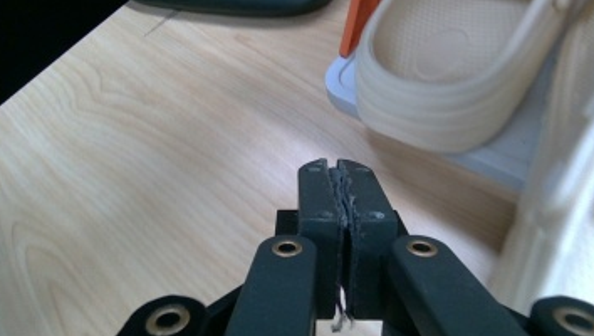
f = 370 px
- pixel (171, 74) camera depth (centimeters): 31.0
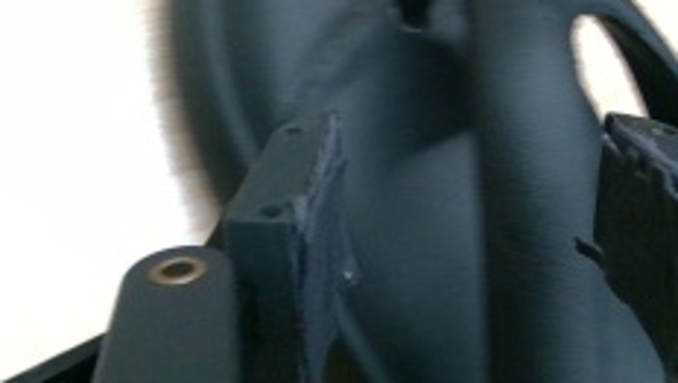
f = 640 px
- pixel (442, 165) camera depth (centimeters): 16.6
